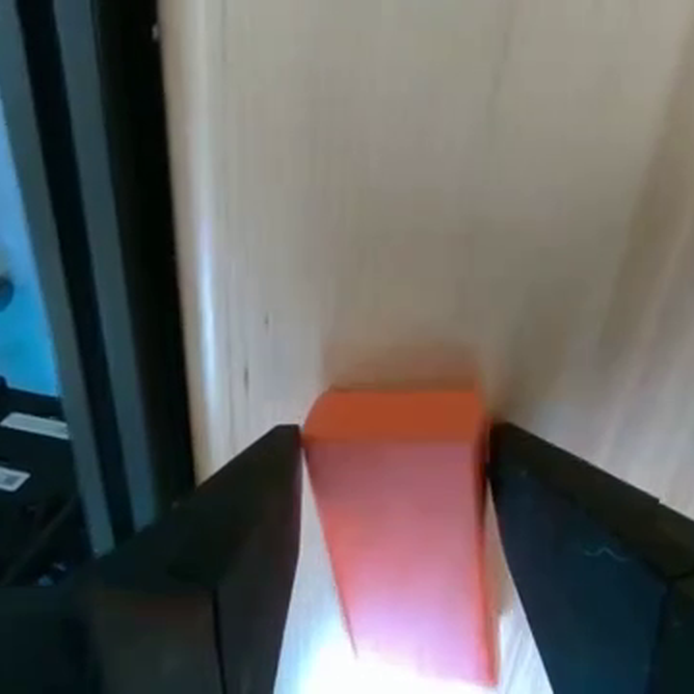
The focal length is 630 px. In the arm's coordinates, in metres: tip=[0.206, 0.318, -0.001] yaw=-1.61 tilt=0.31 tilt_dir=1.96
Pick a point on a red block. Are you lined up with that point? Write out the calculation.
Red block: pixel (392, 506)
Going straight down, the gripper lands at: (408, 454)
Error right in the image ≈ -0.001 m
Error up in the image ≈ -0.006 m
Image right, in the arm's axes = (cos(yaw), sin(yaw)) = (cos(-1.61), sin(-1.61)) = (-0.039, -0.999)
Image up, in the arm's axes = (-sin(yaw), cos(yaw)) = (0.999, -0.039)
Move = error right · image right + error up · image up = -0.001 · (-0.039, -0.999) + (-0.006) · (0.999, -0.039) = (-0.006, 0.001) m
Target = tip + move = (0.206, 0.318) + (-0.006, 0.001) = (0.200, 0.319) m
Length of the move = √((-0.006)² + 0.001²) = 0.006 m
Lined up (within 0.02 m)? 0.006 < 0.02, so yes
